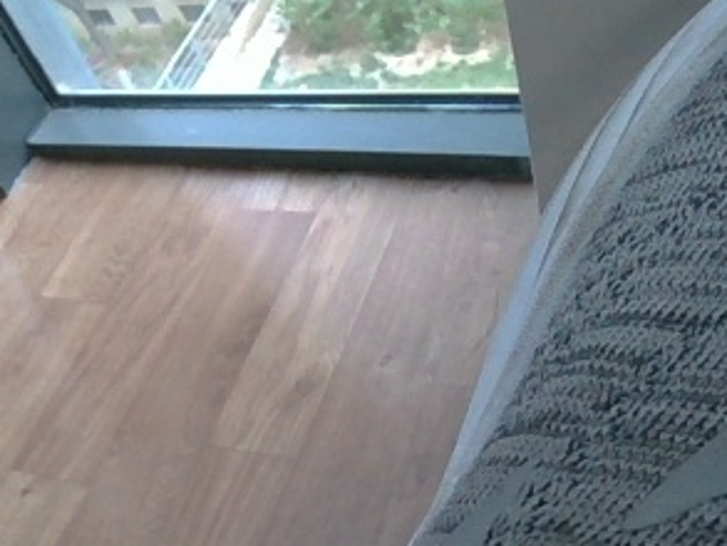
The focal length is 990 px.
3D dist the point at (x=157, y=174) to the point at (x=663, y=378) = 1246 millimetres
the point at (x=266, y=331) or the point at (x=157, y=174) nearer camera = The point at (x=266, y=331)
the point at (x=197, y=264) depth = 1142 millimetres
